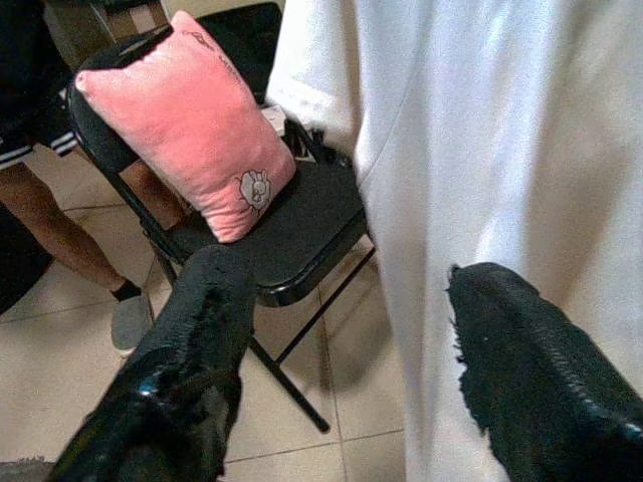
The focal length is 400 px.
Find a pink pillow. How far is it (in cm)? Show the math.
Position in the image: (182, 105)
Edges: (139, 60), (272, 198)
Size in the image = √((272 - 139)² + (198 - 60)²) = 192 px
True size ≈ 33.9 cm
Distance = focal length · true size / size in the image = 400 · 33.9 / 192 = 70.6 cm
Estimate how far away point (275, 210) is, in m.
0.857
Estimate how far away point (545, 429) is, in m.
0.063
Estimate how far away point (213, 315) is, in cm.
7.0
